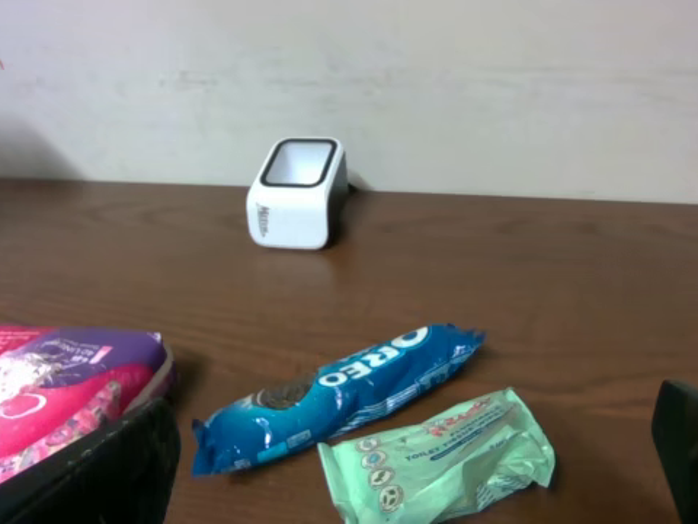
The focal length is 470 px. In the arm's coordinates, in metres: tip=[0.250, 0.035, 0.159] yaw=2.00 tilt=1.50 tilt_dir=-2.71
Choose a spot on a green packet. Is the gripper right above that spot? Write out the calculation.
Green packet: at (438, 454)
Spot straight below the gripper: below the image
Error right in the image ≈ 0.012 m
Error up in the image ≈ 0.099 m
Image right, in the arm's axes = (cos(yaw), sin(yaw)) = (cos(2.00), sin(2.00)) = (-0.416, 0.909)
Image up, in the arm's axes = (-sin(yaw), cos(yaw)) = (-0.909, -0.416)
Move = error right * image right + error up * image up = 0.012 * (-0.416, 0.909) + 0.099 * (-0.909, -0.416) = (-0.095, -0.030) m
New position = tip + move = (0.250, 0.035) + (-0.095, -0.030) = (0.155, 0.005) m
Length of the move = sqrt((-0.095)^2 + (-0.030)^2) = 0.100 m
Lined up (within 0.02 m)? 0.100 >= 0.02, so no
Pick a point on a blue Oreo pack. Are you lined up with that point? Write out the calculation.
Blue Oreo pack: at (343, 392)
Spot straight below the gripper: below the image
Error right in the image ≈ -0.042 m
Error up in the image ≈ 0.146 m
Image right, in the arm's axes = (cos(yaw), sin(yaw)) = (cos(2.00), sin(2.00)) = (-0.416, 0.909)
Image up, in the arm's axes = (-sin(yaw), cos(yaw)) = (-0.909, -0.416)
Move = error right * image right + error up * image up = -0.042 * (-0.416, 0.909) + 0.146 * (-0.909, -0.416) = (-0.115, -0.099) m
New position = tip + move = (0.250, 0.035) + (-0.115, -0.099) = (0.135, -0.064) m
Length of the move = sqrt((-0.115)^2 + (-0.099)^2) = 0.152 m
Lined up (within 0.02 m)? 0.152 >= 0.02, so no
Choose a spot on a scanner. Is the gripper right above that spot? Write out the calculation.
Scanner: at (295, 195)
Spot straight below the gripper: below the image
Error right in the image ≈ -0.117 m
Error up in the image ≈ 0.381 m
Image right, in the arm's axes = (cos(yaw), sin(yaw)) = (cos(2.00), sin(2.00)) = (-0.416, 0.909)
Image up, in the arm's axes = (-sin(yaw), cos(yaw)) = (-0.909, -0.416)
Move = error right * image right + error up * image up = -0.117 * (-0.416, 0.909) + 0.381 * (-0.909, -0.416) = (-0.298, -0.265) m
New position = tip + move = (0.250, 0.035) + (-0.298, -0.265) = (-0.048, -0.230) m
Length of the move = sqrt((-0.298)^2 + (-0.265)^2) = 0.399 m
Lined up (within 0.02 m)? 0.399 >= 0.02, so no
